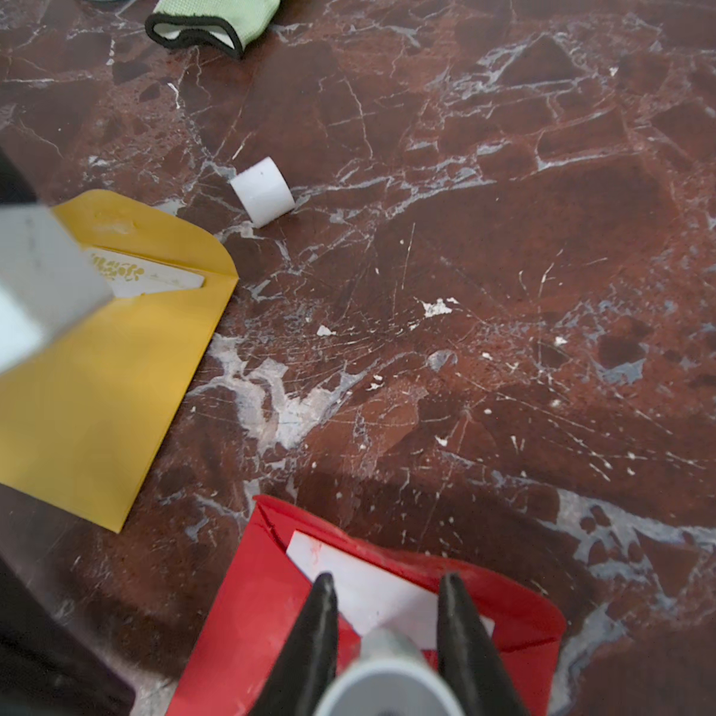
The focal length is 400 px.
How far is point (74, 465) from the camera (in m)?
0.166
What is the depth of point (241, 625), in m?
0.135
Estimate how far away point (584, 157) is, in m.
0.199
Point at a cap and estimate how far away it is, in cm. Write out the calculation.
Pixel: (262, 198)
Opposite edges: (242, 204), (284, 180)
Size in the image = √((284 - 242)² + (204 - 180)²) = 48 px
True size ≈ 2.2 cm
Distance = focal length × true size / size in the image = 400 × 2.2 / 48 = 18.3 cm
